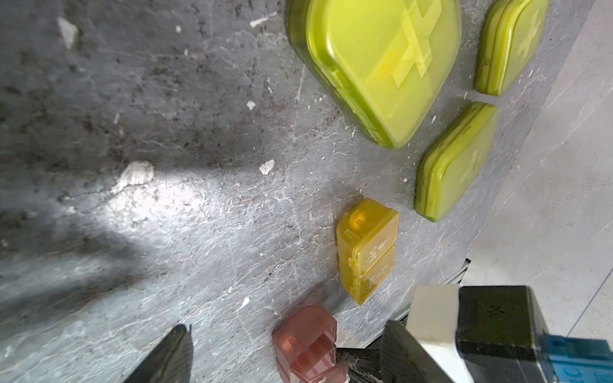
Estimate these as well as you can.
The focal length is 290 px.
The yellow-green pillbox at (383,39) lies at roughly 10.5 cm from the camera.
Out of the counter at (99,114) and the amber two-cell pillbox at (367,249), the one further from the camera is the amber two-cell pillbox.
Along the optical axis, point (600,249) is offset behind point (93,40) by 44.9 cm.
How much farther point (548,249) is than point (180,100) from the camera: 47.3 cm.
In terms of distance to the camera, between point (35,83) and point (608,271) the larger belongs to point (608,271).
The amber two-cell pillbox at (367,249) and point (611,217) sit about 56.7 cm from each other.
